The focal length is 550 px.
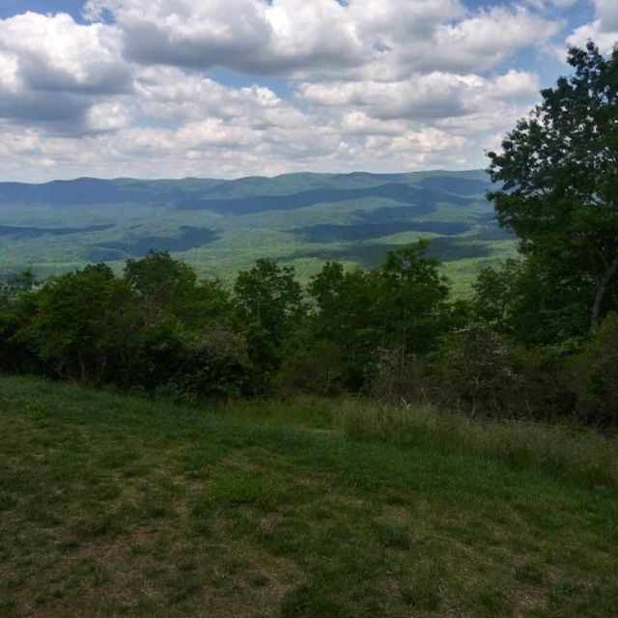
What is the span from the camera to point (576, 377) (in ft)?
43.8

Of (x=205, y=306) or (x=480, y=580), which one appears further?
(x=205, y=306)

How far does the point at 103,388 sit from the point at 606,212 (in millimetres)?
18339

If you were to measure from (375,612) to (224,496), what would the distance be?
8.24 ft

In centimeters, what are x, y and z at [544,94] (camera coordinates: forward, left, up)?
(2322, -987, 902)

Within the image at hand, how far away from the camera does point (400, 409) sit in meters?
10.3

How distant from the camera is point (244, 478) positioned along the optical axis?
6.85 m

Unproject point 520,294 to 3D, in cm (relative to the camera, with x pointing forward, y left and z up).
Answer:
(2719, -1042, 69)

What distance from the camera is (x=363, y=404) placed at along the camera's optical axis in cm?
1273

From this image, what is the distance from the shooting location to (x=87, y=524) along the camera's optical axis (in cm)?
555

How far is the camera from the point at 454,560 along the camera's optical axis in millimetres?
5102

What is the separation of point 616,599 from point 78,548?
475 cm

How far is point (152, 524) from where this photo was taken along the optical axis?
5.67m

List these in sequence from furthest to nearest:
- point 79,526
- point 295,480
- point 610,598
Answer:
1. point 295,480
2. point 79,526
3. point 610,598

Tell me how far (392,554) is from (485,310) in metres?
30.0

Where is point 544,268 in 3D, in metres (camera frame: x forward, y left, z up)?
(24.19, -10.29, 1.75)

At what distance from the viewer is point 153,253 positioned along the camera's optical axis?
165 feet

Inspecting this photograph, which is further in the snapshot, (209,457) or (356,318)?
(356,318)

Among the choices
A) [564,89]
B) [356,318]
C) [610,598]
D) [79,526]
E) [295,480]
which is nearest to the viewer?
[610,598]

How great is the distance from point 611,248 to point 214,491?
20795 mm

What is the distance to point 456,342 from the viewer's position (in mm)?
14930

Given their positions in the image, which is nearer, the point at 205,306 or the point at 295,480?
the point at 295,480

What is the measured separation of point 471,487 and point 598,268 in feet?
62.1
